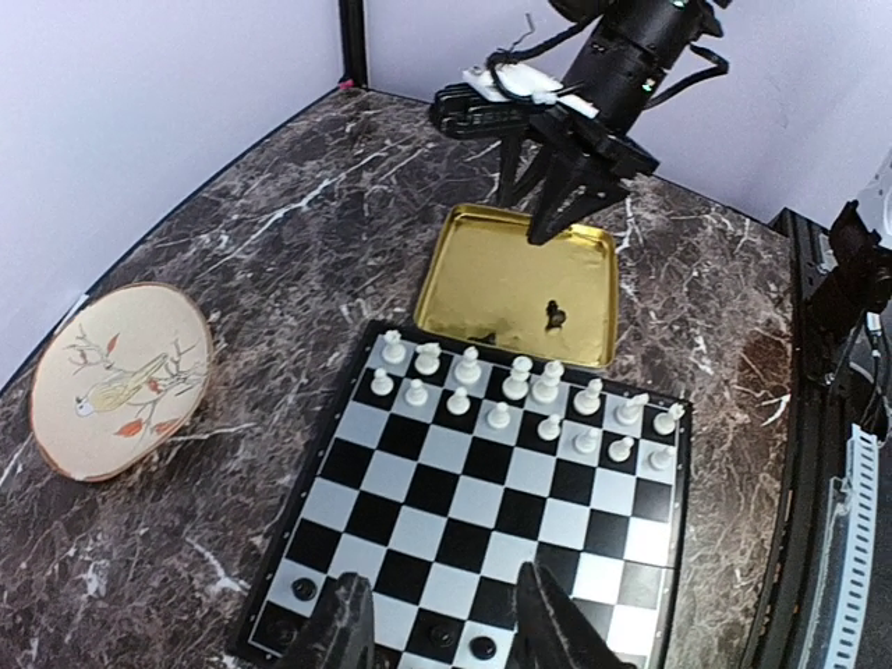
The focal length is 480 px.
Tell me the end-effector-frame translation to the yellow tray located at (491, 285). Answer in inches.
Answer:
Move the gripper 2 in to the right, 2 in down and 14 in forward.
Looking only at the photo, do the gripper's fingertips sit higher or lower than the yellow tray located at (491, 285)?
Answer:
The gripper's fingertips are lower in the photo.
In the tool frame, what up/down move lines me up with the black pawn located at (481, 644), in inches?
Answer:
The gripper's vertical error to the black pawn located at (481, 644), expressed in its own frame, is 7 in down.
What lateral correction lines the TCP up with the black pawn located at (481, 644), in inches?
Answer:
1 in to the right.
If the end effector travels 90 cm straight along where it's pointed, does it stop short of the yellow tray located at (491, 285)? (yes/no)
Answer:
no
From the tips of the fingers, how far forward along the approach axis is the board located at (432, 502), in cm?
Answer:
18 cm forward.
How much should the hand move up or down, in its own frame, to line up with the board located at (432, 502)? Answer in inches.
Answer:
In the gripper frame, the vertical correction needed to align with the board located at (432, 502) is 6 in down.
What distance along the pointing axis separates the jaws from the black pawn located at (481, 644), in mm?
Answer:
Around 91 mm to go.
